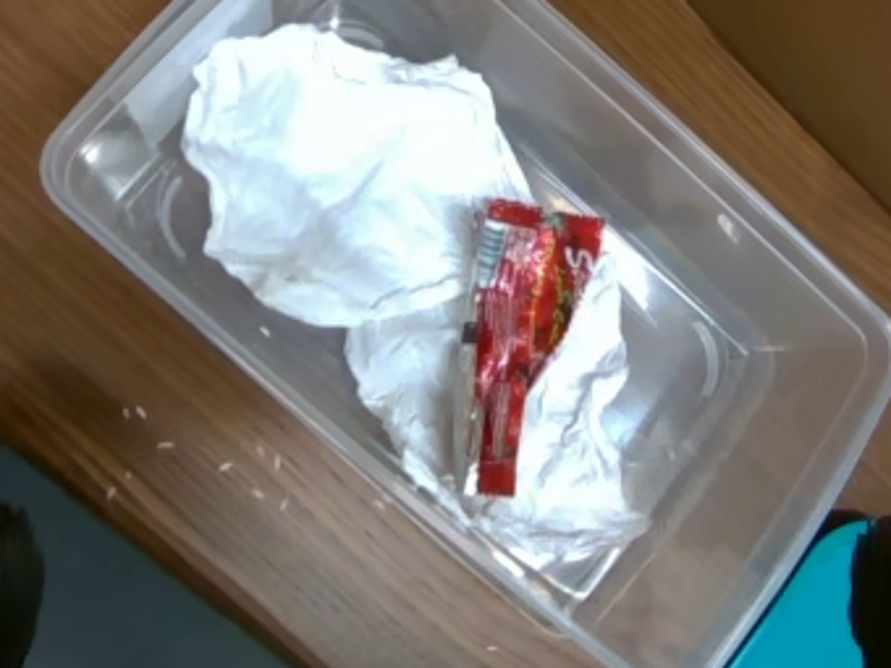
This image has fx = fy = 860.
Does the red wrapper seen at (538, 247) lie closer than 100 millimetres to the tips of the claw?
No.
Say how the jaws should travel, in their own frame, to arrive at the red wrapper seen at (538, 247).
41 millimetres to the right, 104 millimetres down and 290 millimetres forward.
